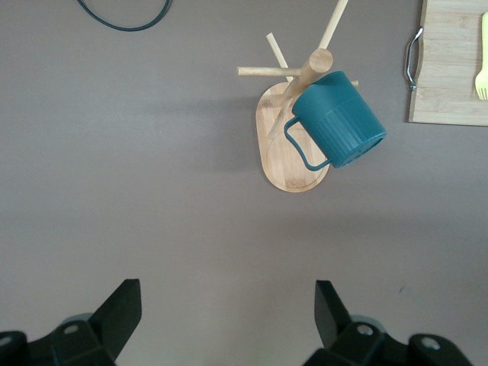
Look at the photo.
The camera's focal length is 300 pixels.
The gripper-frame move from the fingertips to the cup at (x=336, y=117) is 11.2 centimetres to the right, 12.4 centimetres up and 18.0 centimetres forward.
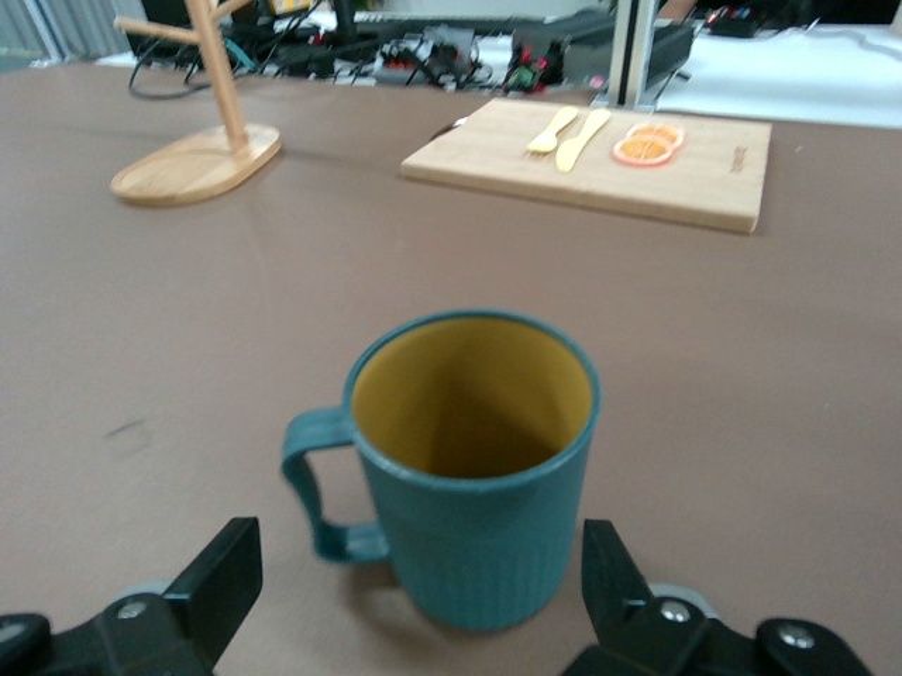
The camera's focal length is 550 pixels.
The gripper-frame move from the fingertips to the cutting board at (x=709, y=186) is 23.2 centimetres to the right, 17.2 centimetres up and 32.8 centimetres forward.
